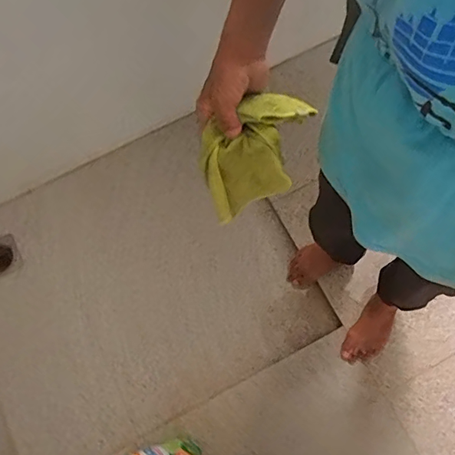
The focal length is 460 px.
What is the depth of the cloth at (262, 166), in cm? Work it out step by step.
Endpoints: (313, 107), (222, 222)
True size ~ 19.4 cm
Apparent size = sqrt((313 - 222)**2 + (222 - 107)**2) = 147 px
Distance from the camera = focal length * true size / apparent size = 460 * 19.4 / 147 = 60.7 cm
